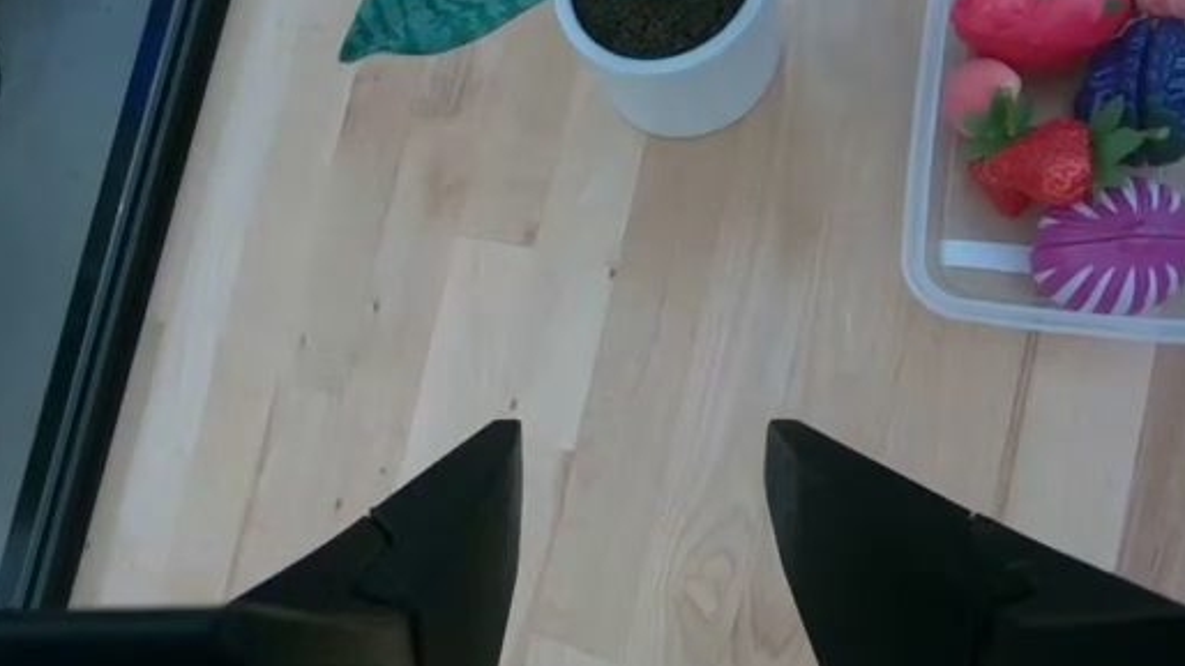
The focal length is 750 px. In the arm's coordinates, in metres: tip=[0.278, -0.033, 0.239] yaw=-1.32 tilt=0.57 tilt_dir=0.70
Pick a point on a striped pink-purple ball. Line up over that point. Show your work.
Striped pink-purple ball: pixel (1116, 250)
Where the gripper would land: (753, 453)
Offset right in the image ≈ 0.139 m
Offset up in the image ≈ 0.076 m
Image right, in the arm's axes = (cos(yaw), sin(yaw)) = (cos(-1.32), sin(-1.32)) = (0.248, -0.969)
Image up, in the arm's axes = (-sin(yaw), cos(yaw)) = (0.969, 0.248)
Move = offset right * image right + offset up * image up = 0.139 * (0.248, -0.969) + 0.076 * (0.969, 0.248) = (0.108, -0.116) m
Target = tip + move = (0.278, -0.033) + (0.108, -0.116) = (0.386, -0.149) m
Length of the move = sqrt(0.108^2 + (-0.116)^2) = 0.158 m
Already lined up (within 0.02 m)? 0.158 >= 0.02, so no
